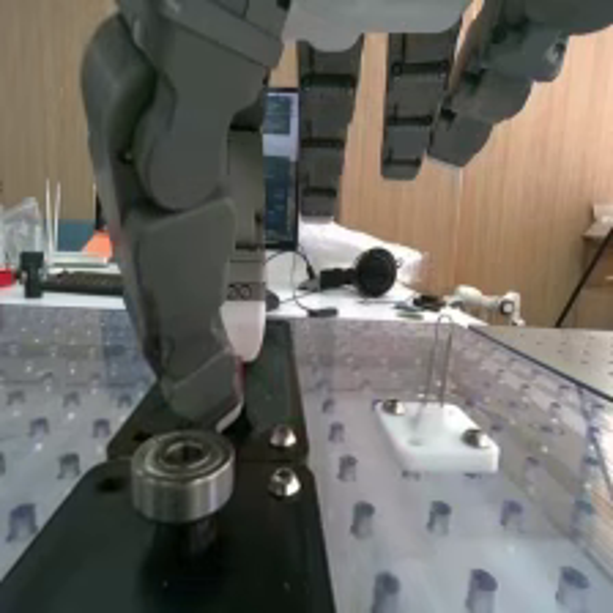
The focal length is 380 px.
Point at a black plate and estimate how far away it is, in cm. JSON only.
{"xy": [94, 548], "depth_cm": 8.5}
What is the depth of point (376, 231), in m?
2.483
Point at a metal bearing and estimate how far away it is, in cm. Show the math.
Position in the image: (181, 480)
Edge pixels: (132, 477), (233, 477)
Size in pixels = 233 − 132 = 101 px
Actual size ≈ 2.2 cm
Depth = focal length × actual size ÷ size in pixels = 380 × 2.2 ÷ 101 = 8.3 cm
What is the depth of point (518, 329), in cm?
38.5
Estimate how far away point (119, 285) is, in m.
0.807
